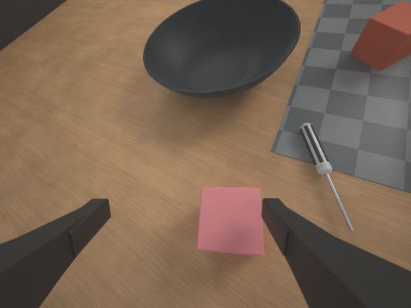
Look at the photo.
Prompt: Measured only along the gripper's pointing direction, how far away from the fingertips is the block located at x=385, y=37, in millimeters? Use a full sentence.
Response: For the fingertips to be even with the block located at x=385, y=37, the arm must advance 109 mm.

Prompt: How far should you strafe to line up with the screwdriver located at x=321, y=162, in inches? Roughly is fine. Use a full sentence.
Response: Seen from the wrist camera, the screwdriver located at x=321, y=162 is offset from the fingertips by 5 in right.

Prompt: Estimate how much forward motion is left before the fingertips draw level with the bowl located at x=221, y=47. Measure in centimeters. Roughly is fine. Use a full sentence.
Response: The forward offset of the bowl located at x=221, y=47 from the gripper's fingertips along the gripper's pointing direction is 21 cm.

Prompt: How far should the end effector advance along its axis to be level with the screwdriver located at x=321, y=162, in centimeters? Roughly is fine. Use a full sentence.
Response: Depth-wise, along the approach, the screwdriver located at x=321, y=162 lies in front of the fingers by 6 cm.

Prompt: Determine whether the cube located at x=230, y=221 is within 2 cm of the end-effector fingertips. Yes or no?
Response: No

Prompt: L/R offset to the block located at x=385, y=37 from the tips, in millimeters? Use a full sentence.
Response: Measured left/right from the fingertips, the block located at x=385, y=37 sits 204 mm right.

